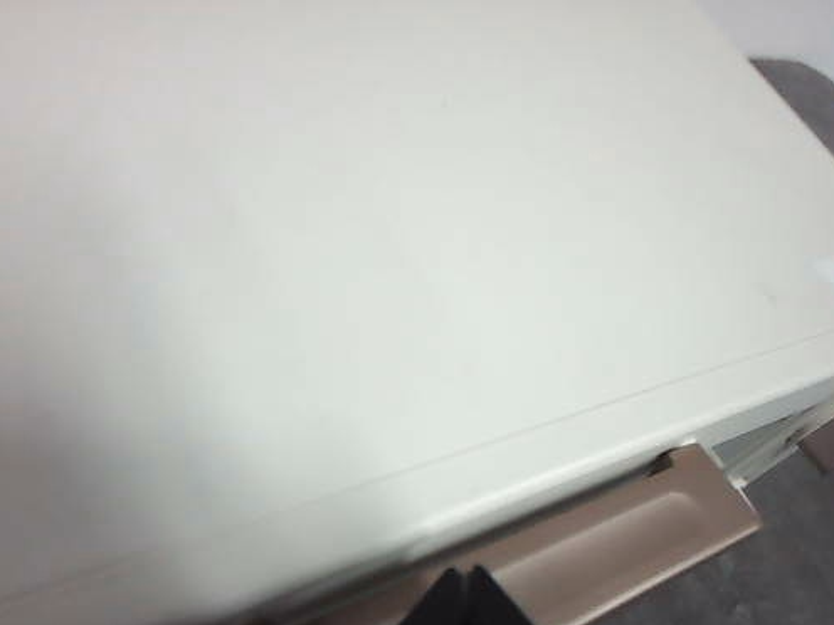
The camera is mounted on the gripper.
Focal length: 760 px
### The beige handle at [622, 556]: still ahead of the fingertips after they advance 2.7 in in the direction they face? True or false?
false

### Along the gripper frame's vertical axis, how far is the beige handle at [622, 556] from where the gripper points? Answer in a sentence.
The TCP, moving up or down in the gripper's frame to center on the beige handle at [622, 556], needs to go 0.8 in down.

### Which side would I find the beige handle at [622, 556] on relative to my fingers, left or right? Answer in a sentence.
The side of the gripper that the beige handle at [622, 556] is on is the right.

